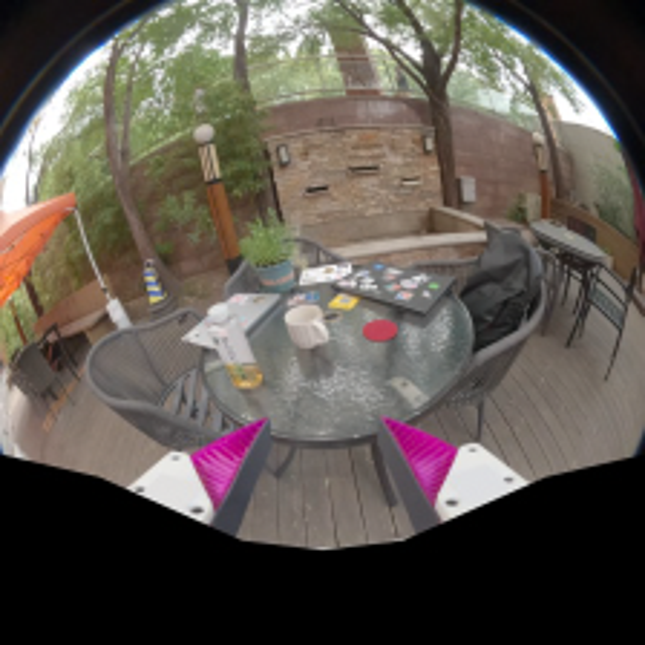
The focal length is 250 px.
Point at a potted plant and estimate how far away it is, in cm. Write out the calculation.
Location: (266, 246)
Opposite edges: (254, 266), (290, 242)
Size in pixels = √((290 - 254)² + (266 - 242)²) = 43 px
Actual size ≈ 16.4 cm
Depth = focal length × actual size / size in pixels = 250 × 16.4 / 43 = 95.3 cm
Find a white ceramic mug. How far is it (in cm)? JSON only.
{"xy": [306, 326], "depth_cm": 57.4}
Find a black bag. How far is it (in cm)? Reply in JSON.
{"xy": [505, 286], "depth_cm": 63.6}
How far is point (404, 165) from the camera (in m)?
3.197
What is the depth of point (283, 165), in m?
3.078
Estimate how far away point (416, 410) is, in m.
0.412
